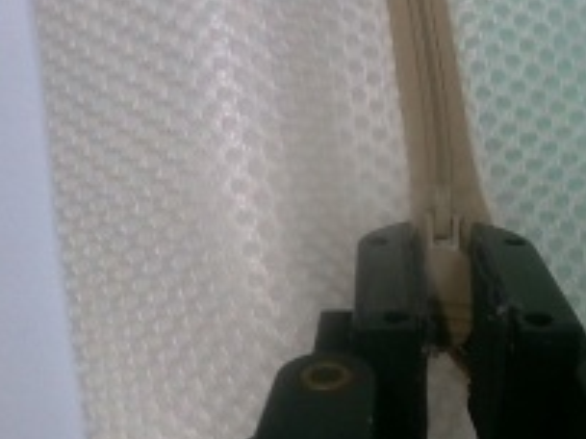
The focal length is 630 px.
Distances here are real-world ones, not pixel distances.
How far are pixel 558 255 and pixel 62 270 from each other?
0.103 meters

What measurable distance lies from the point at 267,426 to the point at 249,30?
3.84 inches

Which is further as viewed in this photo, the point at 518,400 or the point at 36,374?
the point at 36,374

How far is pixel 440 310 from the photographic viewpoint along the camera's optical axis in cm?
9.7

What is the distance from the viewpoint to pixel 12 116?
5.53 inches

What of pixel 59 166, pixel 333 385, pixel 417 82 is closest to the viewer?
pixel 333 385

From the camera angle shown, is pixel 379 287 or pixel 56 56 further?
pixel 56 56

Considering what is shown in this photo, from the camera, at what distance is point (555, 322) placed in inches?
2.79

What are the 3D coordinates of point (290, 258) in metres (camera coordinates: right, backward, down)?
(0.000, -0.130, 0.008)

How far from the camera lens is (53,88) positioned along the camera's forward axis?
14.2 centimetres

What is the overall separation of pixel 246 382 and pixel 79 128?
0.065 meters

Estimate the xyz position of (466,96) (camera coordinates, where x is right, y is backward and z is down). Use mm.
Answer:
(33, -118, -24)

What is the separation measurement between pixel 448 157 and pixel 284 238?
0.127 ft

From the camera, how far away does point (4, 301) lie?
133mm

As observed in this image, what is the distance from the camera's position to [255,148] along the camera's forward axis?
5.31 inches

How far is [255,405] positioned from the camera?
4.50 inches

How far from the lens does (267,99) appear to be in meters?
0.137

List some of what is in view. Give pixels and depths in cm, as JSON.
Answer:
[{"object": "zipper", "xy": [428, 79], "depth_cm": 11.6}]
